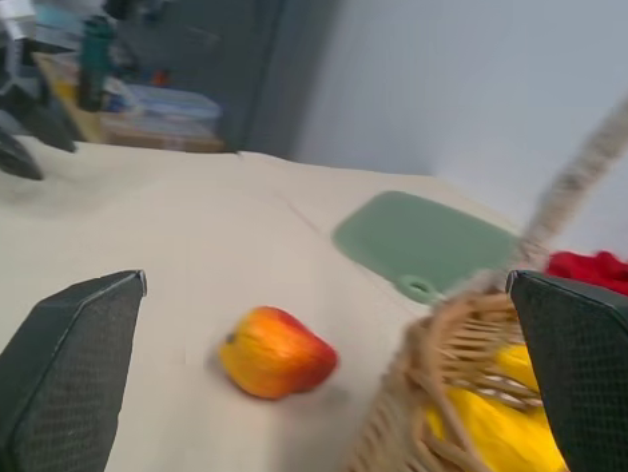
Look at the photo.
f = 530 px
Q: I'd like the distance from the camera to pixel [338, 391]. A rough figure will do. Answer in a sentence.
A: The z-distance from the camera to pixel [338, 391] is 35 cm.
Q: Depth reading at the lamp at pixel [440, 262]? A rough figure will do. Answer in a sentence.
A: I can't spot any lamp.
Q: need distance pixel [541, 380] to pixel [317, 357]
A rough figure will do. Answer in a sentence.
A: Going straight from pixel [541, 380] to pixel [317, 357] covers 22 cm.
